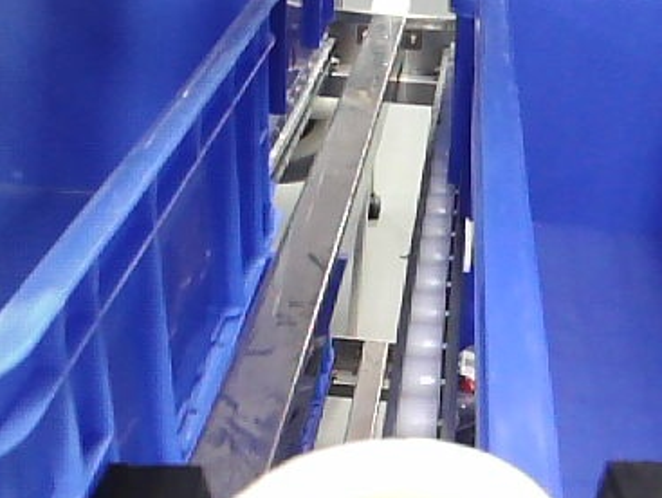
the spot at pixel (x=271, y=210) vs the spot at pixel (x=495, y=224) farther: The spot at pixel (x=271, y=210)
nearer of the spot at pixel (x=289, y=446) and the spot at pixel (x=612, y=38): The spot at pixel (x=289, y=446)
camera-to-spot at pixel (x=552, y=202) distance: 608 mm
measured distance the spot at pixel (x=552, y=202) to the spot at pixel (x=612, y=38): 116 mm
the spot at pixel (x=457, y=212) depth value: 652 mm
